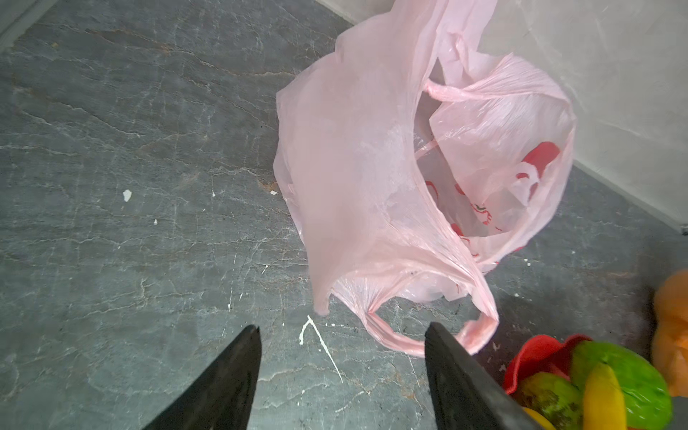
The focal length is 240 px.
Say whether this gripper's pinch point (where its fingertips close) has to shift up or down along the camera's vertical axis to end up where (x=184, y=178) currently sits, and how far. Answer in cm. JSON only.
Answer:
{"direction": "up", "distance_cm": 7.5}

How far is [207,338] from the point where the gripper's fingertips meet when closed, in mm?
183

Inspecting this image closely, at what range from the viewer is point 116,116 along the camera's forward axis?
0.773 ft

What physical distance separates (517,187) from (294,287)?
9.40 inches

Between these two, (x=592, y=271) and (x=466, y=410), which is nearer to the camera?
(x=466, y=410)

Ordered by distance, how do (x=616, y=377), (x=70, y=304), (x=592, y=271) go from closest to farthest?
(x=70, y=304) → (x=616, y=377) → (x=592, y=271)

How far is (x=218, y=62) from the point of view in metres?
0.281

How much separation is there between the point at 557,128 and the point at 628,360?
23.6 cm

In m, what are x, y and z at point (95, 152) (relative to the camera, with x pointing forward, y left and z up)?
(0.224, 0.230, 0.046)

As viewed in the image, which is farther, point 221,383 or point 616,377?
point 616,377

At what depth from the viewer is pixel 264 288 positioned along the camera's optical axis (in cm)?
24.0

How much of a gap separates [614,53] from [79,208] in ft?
2.071

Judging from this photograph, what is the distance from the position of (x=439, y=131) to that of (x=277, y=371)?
0.288m

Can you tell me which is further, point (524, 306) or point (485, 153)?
point (524, 306)

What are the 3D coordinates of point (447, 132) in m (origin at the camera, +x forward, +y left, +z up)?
(0.273, -0.118, 0.077)

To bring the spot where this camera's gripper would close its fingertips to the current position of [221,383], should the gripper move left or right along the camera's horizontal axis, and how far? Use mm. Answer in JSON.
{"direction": "left", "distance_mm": 35}

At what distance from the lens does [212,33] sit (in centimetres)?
28.7

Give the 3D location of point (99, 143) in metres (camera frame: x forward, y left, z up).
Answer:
(0.226, 0.229, 0.054)

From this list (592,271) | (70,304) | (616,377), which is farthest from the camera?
(592,271)

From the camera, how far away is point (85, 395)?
0.185 meters

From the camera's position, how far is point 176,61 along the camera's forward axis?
0.873ft

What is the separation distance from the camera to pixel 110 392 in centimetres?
18.9

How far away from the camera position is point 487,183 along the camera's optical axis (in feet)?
0.860

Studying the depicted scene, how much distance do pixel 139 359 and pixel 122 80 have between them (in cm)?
24.8

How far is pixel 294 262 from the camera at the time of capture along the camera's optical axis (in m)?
0.254

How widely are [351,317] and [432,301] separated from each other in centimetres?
10.4

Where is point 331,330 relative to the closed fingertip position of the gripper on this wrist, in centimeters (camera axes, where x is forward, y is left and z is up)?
(15.6, 1.1, -7.1)
